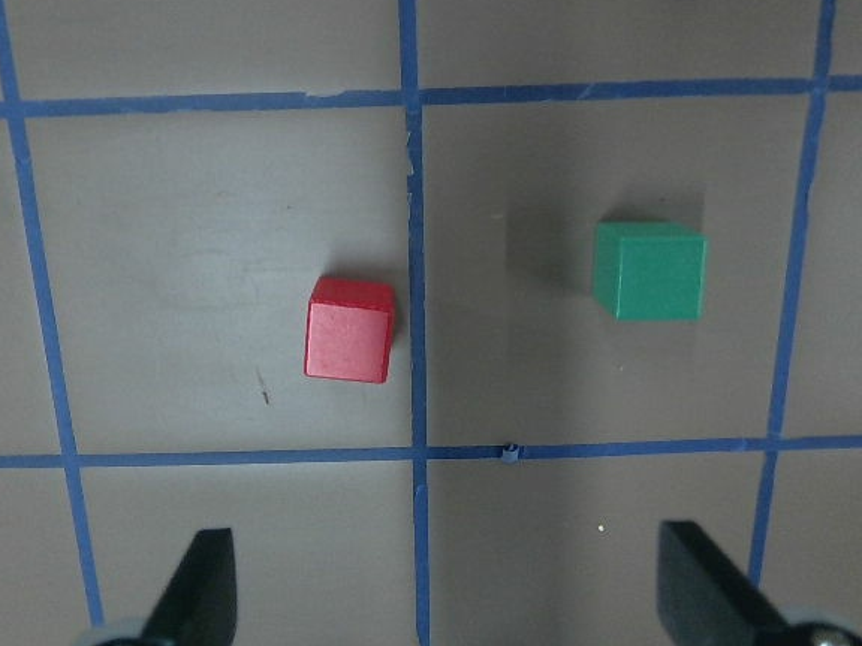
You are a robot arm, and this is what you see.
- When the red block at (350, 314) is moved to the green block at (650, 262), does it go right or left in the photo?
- right
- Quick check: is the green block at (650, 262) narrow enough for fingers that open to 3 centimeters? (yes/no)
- no
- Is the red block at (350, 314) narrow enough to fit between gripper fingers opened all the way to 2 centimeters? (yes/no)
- no
